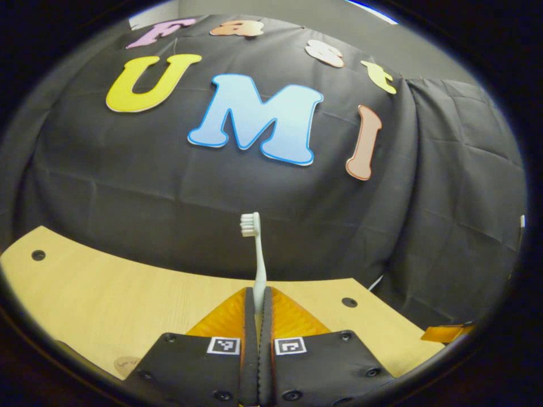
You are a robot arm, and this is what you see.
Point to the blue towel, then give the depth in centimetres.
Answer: no blue towel in view
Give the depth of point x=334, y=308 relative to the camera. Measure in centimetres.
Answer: 37.2
